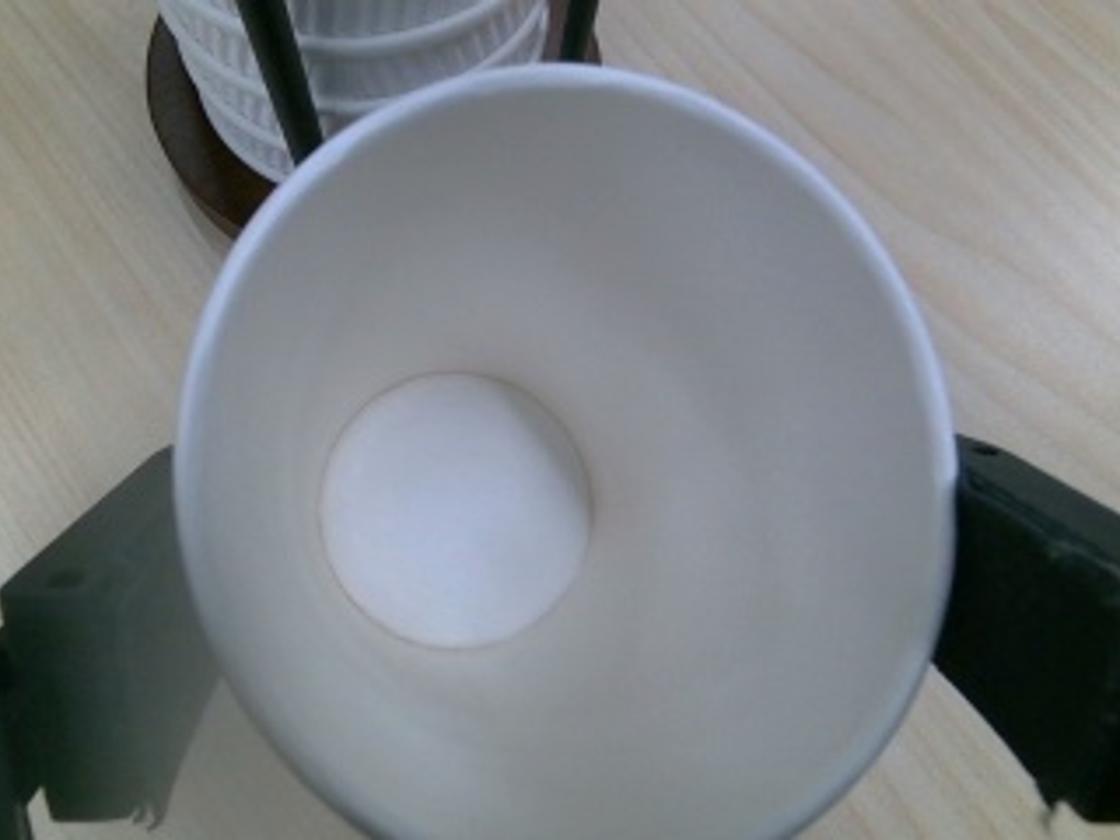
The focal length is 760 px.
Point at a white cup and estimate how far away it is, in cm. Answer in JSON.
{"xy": [565, 463], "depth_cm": 16.0}
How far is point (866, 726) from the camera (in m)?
0.069
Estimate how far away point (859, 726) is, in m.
0.069
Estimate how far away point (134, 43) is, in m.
0.191
